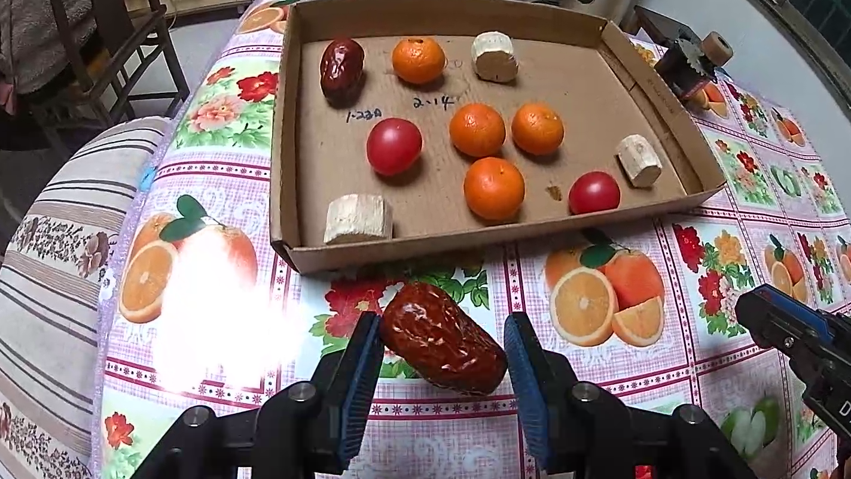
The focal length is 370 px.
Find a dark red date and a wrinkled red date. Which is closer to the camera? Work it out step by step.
Dark red date: at (342, 59), depth: about 21.3 cm
Wrinkled red date: at (423, 324), depth: about 10.5 cm
Compare the depths: 10.5 < 21.3
Answer: wrinkled red date
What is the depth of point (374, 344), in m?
0.101
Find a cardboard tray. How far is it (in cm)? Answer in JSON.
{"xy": [579, 62], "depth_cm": 30.7}
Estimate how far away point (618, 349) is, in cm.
18.5
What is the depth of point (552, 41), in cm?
31.3
